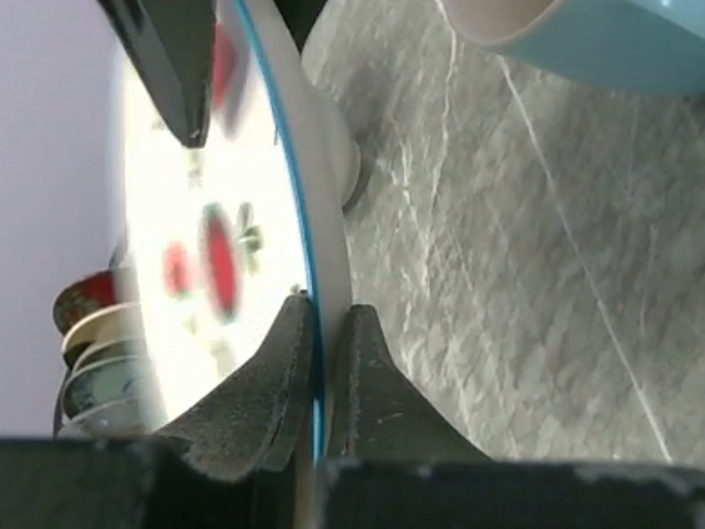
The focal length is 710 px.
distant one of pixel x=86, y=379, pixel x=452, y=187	pixel x=86, y=379
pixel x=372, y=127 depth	51.0 centimetres
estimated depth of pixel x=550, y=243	33.9 centimetres
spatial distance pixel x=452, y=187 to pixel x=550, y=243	9.1 centimetres
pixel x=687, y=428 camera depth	26.3 centimetres
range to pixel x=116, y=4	18.0 centimetres
